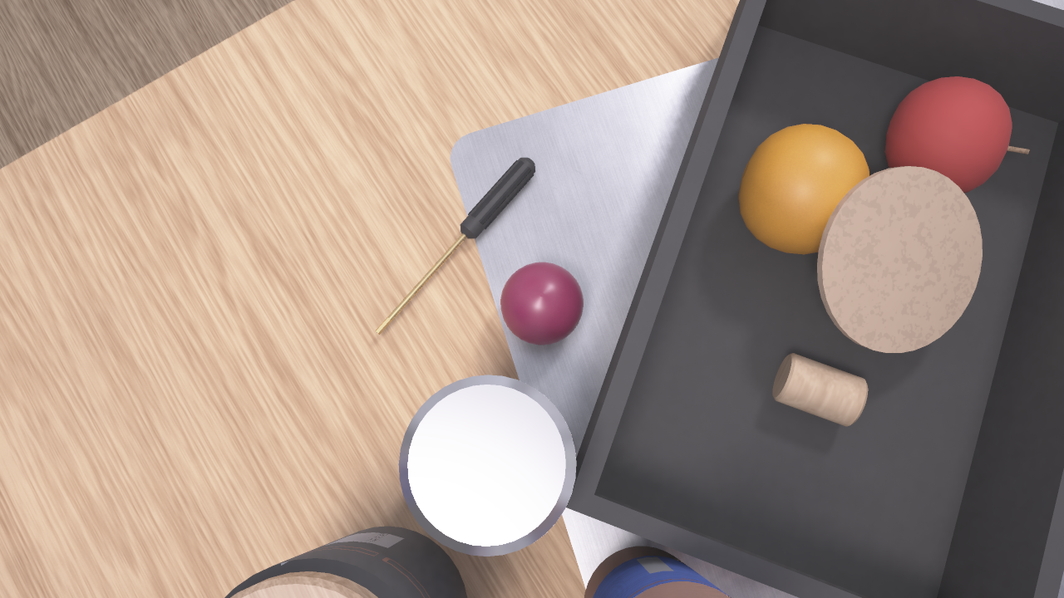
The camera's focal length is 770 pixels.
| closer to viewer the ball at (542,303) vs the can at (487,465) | The can. |
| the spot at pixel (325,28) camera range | 454 millimetres. |
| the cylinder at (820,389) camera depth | 379 millimetres. |
